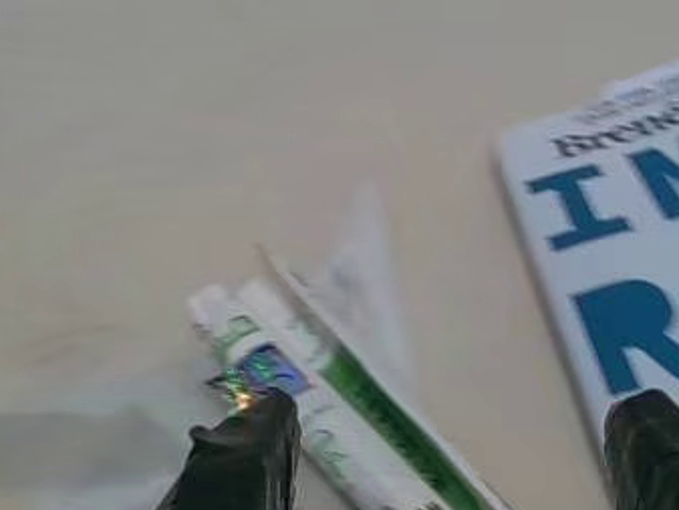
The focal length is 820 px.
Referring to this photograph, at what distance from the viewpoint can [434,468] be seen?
0.18 m

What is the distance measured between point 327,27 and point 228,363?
0.706 ft

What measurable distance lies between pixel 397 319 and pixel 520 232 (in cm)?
5.1

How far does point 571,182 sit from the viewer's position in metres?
0.25

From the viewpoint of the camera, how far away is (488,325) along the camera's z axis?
0.21 m

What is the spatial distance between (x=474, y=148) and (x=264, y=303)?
0.10 m

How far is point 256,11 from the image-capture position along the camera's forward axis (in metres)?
0.41

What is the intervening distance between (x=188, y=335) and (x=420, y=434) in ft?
0.26

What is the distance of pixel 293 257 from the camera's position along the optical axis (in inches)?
9.89

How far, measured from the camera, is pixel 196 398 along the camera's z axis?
21.1 cm

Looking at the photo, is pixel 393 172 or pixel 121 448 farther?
pixel 393 172

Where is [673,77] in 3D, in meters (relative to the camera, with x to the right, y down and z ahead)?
(0.112, -0.059, 0.278)

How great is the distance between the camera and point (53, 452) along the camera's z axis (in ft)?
0.68

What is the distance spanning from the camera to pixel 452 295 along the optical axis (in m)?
0.22

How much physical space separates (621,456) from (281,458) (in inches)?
1.66

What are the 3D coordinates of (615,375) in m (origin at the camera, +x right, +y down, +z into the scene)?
(0.064, 0.028, 0.189)

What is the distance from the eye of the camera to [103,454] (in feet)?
0.66

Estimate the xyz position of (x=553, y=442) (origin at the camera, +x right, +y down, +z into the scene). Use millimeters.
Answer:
(48, 42, 181)

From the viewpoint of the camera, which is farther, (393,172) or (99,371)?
(393,172)

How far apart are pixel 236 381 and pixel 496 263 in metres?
0.08
